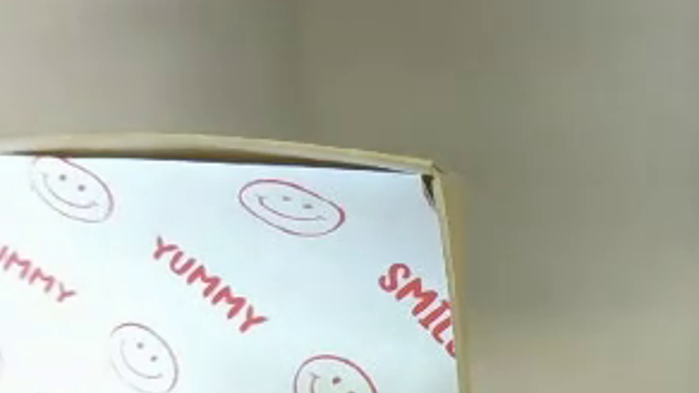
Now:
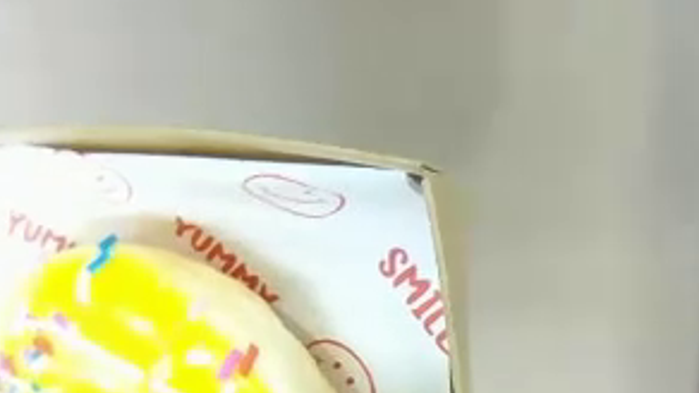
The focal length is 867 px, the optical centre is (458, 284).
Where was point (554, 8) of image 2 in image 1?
[618, 191]
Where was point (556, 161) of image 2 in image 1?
[627, 347]
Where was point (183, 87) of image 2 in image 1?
hidden
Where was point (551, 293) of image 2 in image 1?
out of view
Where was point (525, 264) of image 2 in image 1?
out of view
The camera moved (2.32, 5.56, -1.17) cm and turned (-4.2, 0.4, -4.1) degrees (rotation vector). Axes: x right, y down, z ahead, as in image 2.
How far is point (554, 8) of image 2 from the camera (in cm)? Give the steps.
Same point in image 1: (618, 191)
Lens distortion: too large to triangulate
Depth ≈ 33.4 cm
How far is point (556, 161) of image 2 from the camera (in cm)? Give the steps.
Same point in image 1: (627, 347)
Lens distortion: small
Corrected for the turn = (627, 347) rotated by (4.2, -0.4, 4.1) degrees = (618, 295)
Parallax in y = 295 − 161 = 134 px
Pixels from centre = 295 − 284 = 11 px
Depth = (focal length × move down − pixels from centre × move ahead) / parallax = (867 × 5.56 − 11 × (-1.17)) / 134 = (4820.52 − (-12.87)) / 134 = 4833.39 / 134 = 36.1 cm
